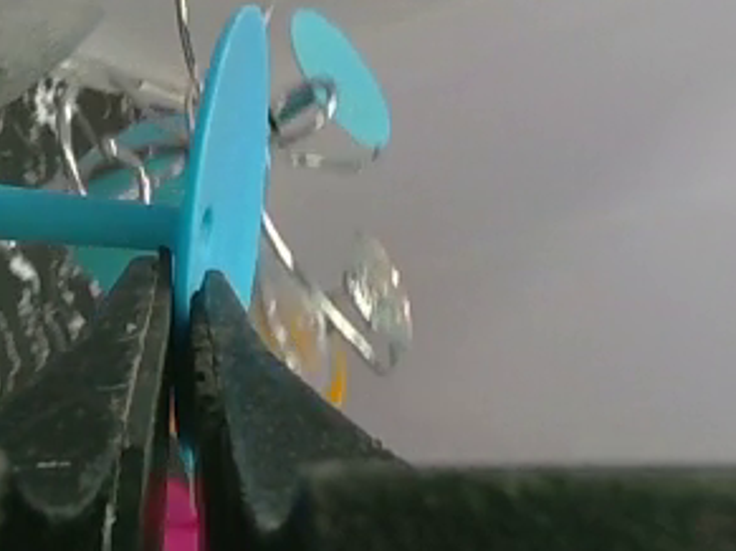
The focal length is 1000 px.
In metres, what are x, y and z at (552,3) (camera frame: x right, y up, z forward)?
(0.173, 0.259, 0.959)

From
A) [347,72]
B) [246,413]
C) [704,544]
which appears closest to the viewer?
[704,544]

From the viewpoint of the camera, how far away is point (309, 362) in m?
0.446

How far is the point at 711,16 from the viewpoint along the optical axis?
89.9 cm

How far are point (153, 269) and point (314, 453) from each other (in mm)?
63

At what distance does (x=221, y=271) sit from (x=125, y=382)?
0.160ft

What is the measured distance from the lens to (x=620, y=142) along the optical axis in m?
0.925

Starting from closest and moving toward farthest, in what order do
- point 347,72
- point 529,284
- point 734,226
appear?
point 347,72 → point 734,226 → point 529,284

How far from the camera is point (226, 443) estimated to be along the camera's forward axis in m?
0.084

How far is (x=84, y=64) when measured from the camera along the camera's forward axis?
878mm

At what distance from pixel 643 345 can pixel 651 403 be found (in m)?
0.049

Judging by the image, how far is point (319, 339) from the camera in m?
0.446

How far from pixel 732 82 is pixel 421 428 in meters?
0.417

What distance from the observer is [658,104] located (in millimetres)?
914

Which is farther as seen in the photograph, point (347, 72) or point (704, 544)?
point (347, 72)

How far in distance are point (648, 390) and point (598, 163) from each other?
0.660 ft

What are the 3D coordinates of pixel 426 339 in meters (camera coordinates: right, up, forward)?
(0.053, -0.060, 0.994)

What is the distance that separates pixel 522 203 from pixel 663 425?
0.737ft

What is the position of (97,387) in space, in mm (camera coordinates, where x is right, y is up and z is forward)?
(-26, -11, 94)

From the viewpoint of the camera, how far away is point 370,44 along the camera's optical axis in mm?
1031

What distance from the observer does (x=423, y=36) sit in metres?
1.009

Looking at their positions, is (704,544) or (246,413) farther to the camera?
(246,413)
